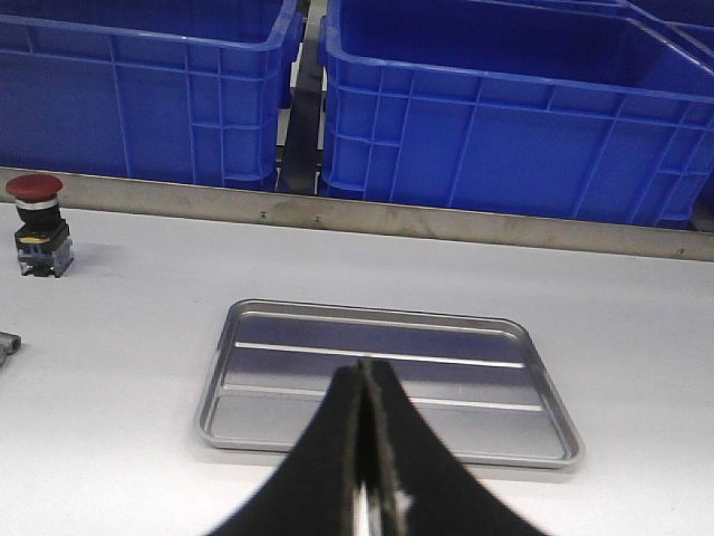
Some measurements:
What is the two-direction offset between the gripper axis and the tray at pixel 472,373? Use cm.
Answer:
8.1 cm right, 15.0 cm down
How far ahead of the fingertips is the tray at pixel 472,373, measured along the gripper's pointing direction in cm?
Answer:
24.7 cm
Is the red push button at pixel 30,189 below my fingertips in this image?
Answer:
no
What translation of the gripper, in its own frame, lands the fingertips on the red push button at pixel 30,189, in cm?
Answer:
25.2 cm left, 3.0 cm down, 31.4 cm forward
